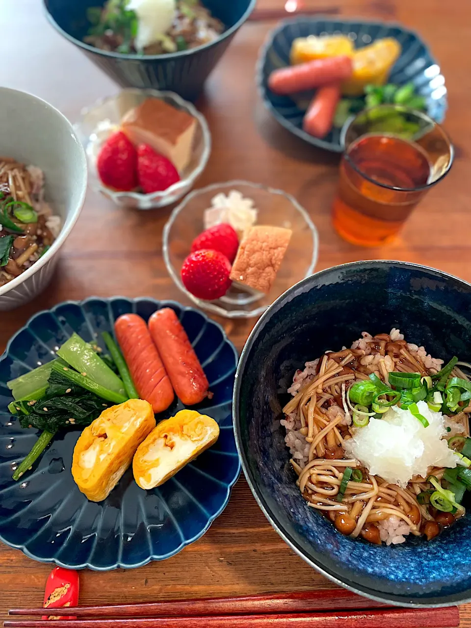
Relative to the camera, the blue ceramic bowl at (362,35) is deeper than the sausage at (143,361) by 120 mm.
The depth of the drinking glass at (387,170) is 396 mm.
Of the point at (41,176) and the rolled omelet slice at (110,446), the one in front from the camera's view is the rolled omelet slice at (110,446).
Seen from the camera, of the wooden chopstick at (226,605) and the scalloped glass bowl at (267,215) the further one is the scalloped glass bowl.
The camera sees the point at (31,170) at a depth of 364 mm.
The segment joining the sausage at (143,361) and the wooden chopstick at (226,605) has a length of 129 mm.
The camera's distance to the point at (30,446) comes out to 327 mm.
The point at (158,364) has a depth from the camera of 347 mm.
